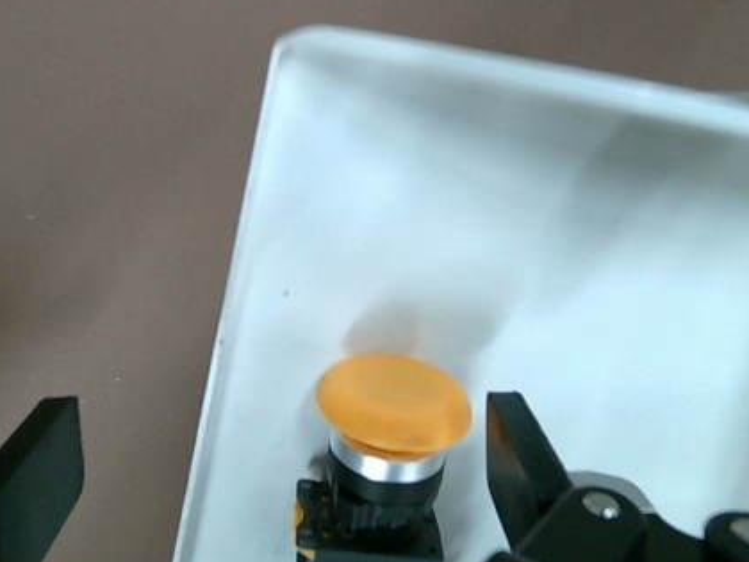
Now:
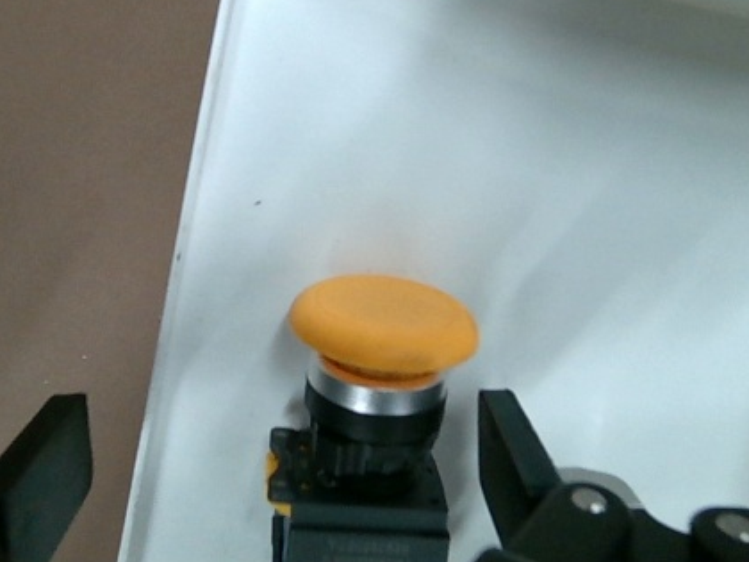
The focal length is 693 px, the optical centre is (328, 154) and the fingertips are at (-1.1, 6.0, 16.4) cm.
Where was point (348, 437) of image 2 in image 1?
[362, 498]
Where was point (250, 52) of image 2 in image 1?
[281, 172]
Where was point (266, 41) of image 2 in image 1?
[294, 162]
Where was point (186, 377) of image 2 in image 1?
[226, 435]
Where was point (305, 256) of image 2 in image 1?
[327, 336]
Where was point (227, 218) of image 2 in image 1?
[260, 306]
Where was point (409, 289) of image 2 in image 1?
[414, 372]
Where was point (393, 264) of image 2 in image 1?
[400, 346]
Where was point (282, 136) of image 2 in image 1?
[308, 239]
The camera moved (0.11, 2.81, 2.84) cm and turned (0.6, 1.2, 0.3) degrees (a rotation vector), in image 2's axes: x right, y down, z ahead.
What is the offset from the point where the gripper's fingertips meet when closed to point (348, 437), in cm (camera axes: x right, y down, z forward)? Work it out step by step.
In image 1: (362, 498)
Lens distortion: small
Corrected for the turn = (362, 498) rotated by (-0.6, -1.2, -0.3) degrees = (349, 507)
Parallax in y = 507 - 437 = 70 px
Pixels from centre = 507 - 154 = 353 px
Depth = (focal length * move down - pixels from centre * move ahead) / parallax = (693 * 2.81 - 353 * 2.84) / 70 = (1947.33 - 1002.52) / 70 = 944.81 / 70 = 13.5 cm
Right of the camera = (x - centre x) * depth / focal length = (348 - 328) * 13.5 / 693 = 0.4 cm
Down from the camera = (y - centre y) * depth / focal length = (437 - 154) * 13.5 / 693 = 5.5 cm
From the fingertips = (right, down, depth) - fingertips = (0.4, 5.5, 13.5) - (-1.1, 6.0, 16.4) = (1.5, -0.5, -2.9) cm
Would the fingertips close on that exact spot? maybe
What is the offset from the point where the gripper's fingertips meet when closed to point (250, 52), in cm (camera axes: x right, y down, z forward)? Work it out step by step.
In image 1: (281, 172)
Lens distortion: small
Corrected for the turn = (281, 172) rotated by (-0.6, -1.2, -0.3) degrees = (266, 180)
Parallax in y = 180 - 52 = 128 px
Pixels from centre = 180 - 154 = 26 px
Depth = (focal length * move down - pixels from centre * move ahead) / parallax = (693 * 2.81 - 26 * 2.84) / 128 = (1947.33 - 73.84) / 128 = 1873.49 / 128 = 14.6 cm
Right of the camera = (x - centre x) * depth / focal length = (250 - 328) * 14.6 / 693 = -1.6 cm
Down from the camera = (y - centre y) * depth / focal length = (52 - 154) * 14.6 / 693 = -2.1 cm
From the fingertips = (right, down, depth) - fingertips = (-1.6, -2.1, 14.6) - (-1.1, 6.0, 16.4) = (-0.5, -8.1, -1.8) cm
Would the fingertips close on that exact spot? no
